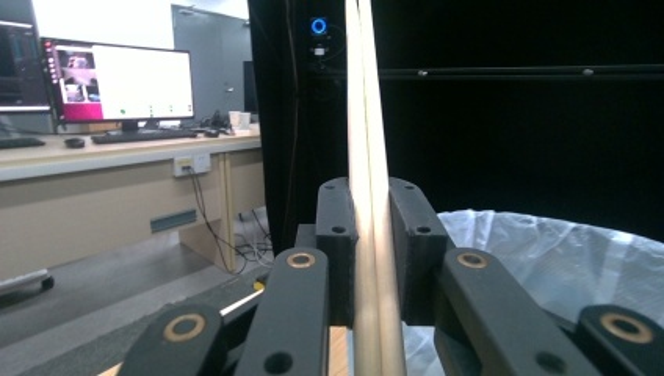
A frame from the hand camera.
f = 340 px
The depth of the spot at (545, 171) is 3.5 feet.
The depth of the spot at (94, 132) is 5.2 feet.
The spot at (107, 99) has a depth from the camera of 5.2 feet.
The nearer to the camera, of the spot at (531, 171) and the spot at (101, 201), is the spot at (531, 171).
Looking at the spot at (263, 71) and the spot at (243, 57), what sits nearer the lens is the spot at (263, 71).
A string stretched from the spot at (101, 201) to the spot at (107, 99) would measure 1.8 feet.
